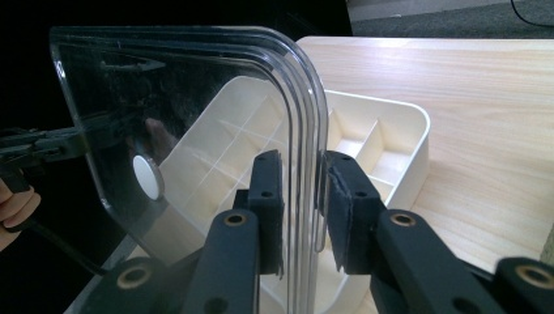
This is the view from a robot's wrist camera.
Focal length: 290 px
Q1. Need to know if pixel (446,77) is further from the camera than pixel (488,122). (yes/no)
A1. yes

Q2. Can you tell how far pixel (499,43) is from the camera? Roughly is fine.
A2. roughly 33 cm

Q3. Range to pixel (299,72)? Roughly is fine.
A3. roughly 9 cm

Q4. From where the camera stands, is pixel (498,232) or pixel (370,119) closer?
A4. pixel (498,232)

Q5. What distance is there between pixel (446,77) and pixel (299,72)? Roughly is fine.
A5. roughly 32 cm

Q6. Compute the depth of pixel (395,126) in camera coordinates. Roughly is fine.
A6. roughly 28 cm

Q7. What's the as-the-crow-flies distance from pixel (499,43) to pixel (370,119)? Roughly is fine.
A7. roughly 19 cm

